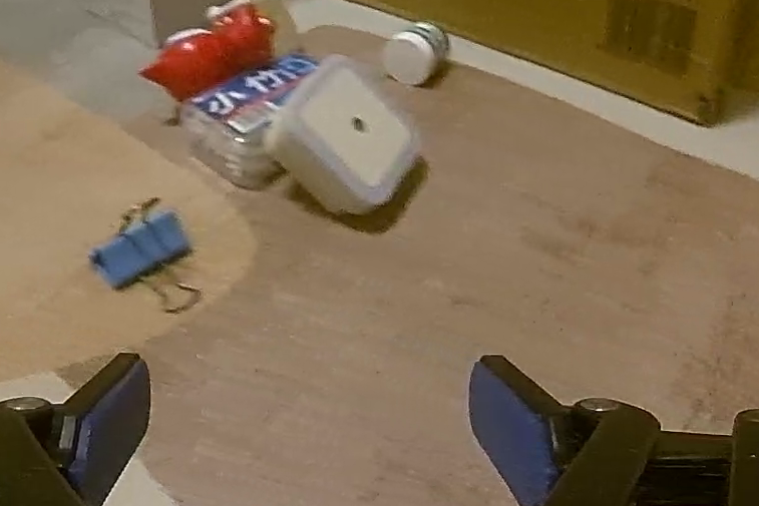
Q1. Drawing a vertical line through the small white bottle near [412, 53], how many of the blue binder clip and the small white bottle near [412, 53] lie strictly to its left in the picture: none or one? Answer in JSON.
A1. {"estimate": "one"}

Q2. Would the small white bottle near [412, 53] have to move rightward in the image to sit directly above or below the blue binder clip? Answer in JSON.
A2. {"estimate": "no"}

